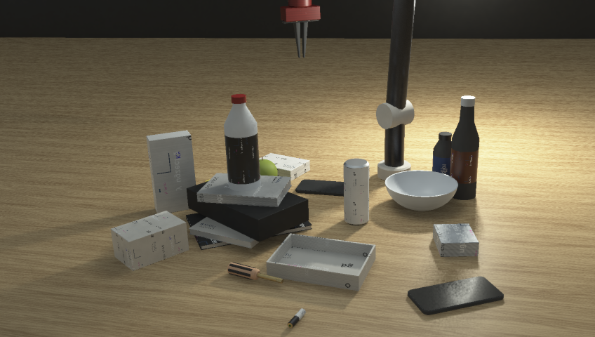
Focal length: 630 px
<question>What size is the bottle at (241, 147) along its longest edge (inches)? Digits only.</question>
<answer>7.8</answer>
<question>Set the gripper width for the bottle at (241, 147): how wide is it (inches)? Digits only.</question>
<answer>2.5</answer>
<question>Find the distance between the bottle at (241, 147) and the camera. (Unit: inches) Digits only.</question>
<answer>49.7</answer>
